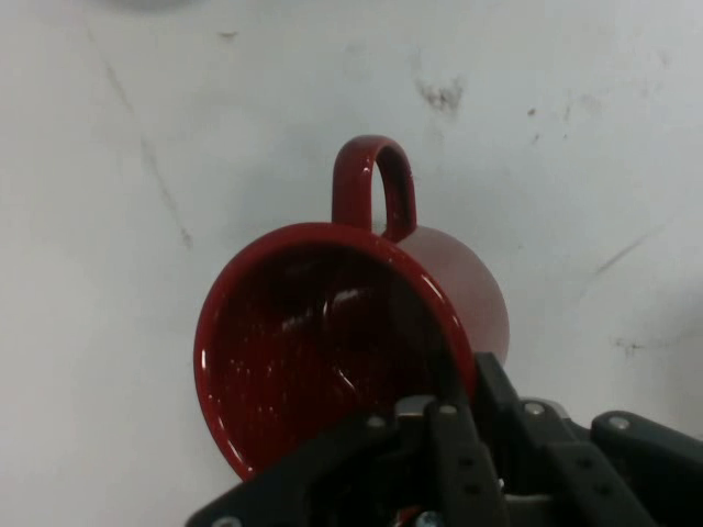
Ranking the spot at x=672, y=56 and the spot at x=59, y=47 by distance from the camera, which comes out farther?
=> The spot at x=59, y=47
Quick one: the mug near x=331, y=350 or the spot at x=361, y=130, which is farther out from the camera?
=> The spot at x=361, y=130
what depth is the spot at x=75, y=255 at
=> 14.3 inches
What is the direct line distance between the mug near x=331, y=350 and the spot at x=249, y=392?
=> 1.7 inches
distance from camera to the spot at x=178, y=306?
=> 13.6 inches
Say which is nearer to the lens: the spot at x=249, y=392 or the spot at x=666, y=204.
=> The spot at x=249, y=392
